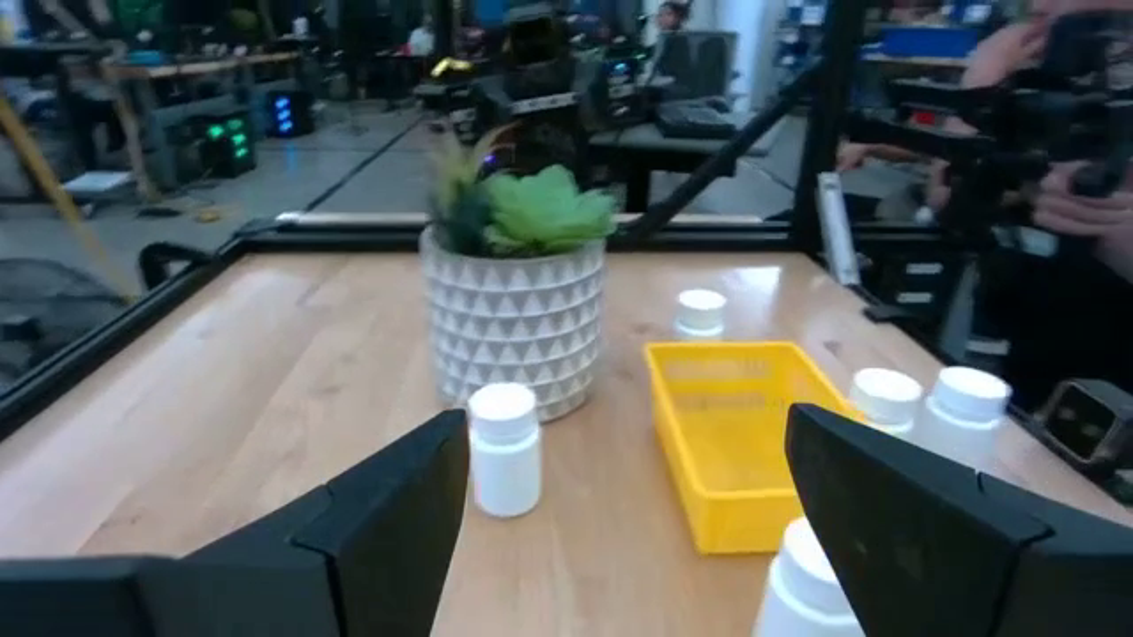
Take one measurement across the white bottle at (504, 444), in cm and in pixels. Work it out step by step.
Actual size ≈ 7.9 cm
Edge pixels: (501, 384), (509, 516)
Size in pixels = √((509 − 501)² + (516 − 384)²) = 132 px
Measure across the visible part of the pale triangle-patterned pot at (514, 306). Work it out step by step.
Actual size ≈ 12.3 cm
Edge pixels: (430, 321), (601, 333)
Size in pixels = √((601 − 430)² + (333 − 321)²) = 171 px
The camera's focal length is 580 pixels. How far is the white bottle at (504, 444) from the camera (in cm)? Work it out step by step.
Depth = focal length × actual size ÷ size in pixels = 580 × 7.9 ÷ 132 = 34.7 cm
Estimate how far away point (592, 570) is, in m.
0.306
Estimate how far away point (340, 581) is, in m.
0.060
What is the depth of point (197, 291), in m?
0.619
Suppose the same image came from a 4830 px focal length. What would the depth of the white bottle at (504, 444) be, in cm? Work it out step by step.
Depth = focal length × actual size ÷ size in pixels = 4830 × 7.9 ÷ 132 = 289.1 cm
